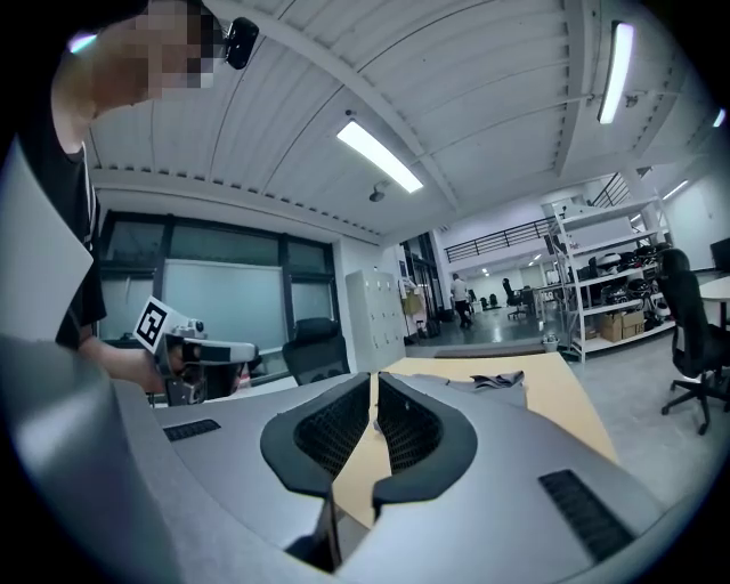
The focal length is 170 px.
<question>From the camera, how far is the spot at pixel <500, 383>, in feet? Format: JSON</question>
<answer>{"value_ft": 1.6}</answer>
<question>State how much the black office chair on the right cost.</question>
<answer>Can't tell from the photo.</answer>
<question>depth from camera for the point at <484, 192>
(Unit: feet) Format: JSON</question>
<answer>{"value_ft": 8.1}</answer>
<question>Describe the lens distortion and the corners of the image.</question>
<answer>The view has strong fisheye distortion, with dark, rounded corners.</answer>
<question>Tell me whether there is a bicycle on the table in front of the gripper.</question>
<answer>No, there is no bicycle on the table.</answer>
